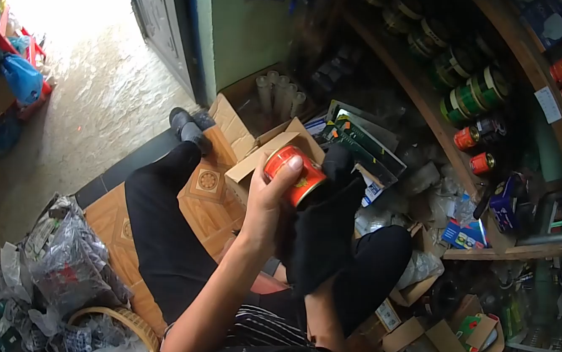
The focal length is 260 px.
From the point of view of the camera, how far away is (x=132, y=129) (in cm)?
106.6

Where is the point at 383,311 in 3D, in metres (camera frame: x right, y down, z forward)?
(0.418, 0.544, 0.885)

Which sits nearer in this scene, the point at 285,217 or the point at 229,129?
the point at 285,217

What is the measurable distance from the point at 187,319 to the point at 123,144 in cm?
100.1

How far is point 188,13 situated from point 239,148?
50.2 centimetres

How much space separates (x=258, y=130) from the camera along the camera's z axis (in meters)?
1.153

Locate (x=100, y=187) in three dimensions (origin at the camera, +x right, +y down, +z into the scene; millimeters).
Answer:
(-783, 51, 930)

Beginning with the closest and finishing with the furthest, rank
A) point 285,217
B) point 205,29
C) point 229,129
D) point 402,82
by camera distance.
point 285,217
point 205,29
point 402,82
point 229,129

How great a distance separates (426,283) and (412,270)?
91 millimetres

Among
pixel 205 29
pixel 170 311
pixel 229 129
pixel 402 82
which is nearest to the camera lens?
pixel 170 311

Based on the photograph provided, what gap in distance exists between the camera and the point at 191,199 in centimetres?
100.8

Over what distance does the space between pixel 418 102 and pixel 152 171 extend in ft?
2.439

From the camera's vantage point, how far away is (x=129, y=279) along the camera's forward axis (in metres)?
0.896

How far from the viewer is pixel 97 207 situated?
0.919 metres

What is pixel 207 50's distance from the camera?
26.69 inches

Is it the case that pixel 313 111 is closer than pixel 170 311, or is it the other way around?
pixel 170 311

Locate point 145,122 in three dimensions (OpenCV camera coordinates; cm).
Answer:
(-64.0, -25.3, 109.1)

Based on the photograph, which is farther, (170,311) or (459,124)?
(459,124)

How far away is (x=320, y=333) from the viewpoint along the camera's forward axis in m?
0.335

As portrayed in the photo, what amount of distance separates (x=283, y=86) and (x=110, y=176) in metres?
0.830

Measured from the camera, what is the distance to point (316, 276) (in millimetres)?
309

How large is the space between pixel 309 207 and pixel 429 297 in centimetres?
100.7

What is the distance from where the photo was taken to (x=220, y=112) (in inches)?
36.13
